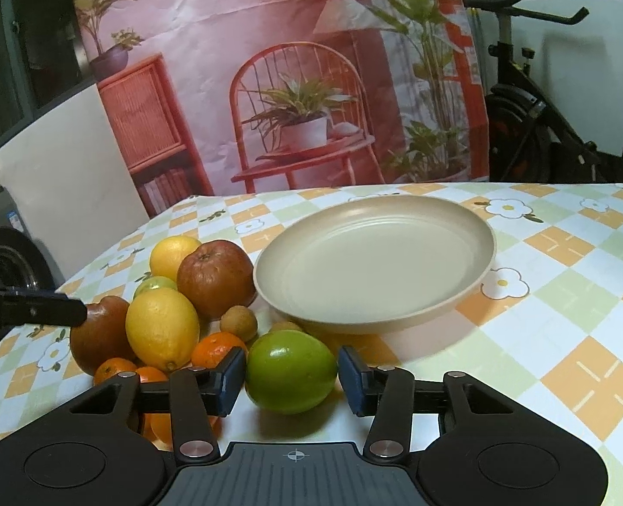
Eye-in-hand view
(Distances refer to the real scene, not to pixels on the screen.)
How far is the point at (292, 2) away from the point at (353, 237)?

84.1 cm

Depth to the point at (364, 241), please.

30.1 cm

Report the depth value at the point at (353, 237).

31.1 cm

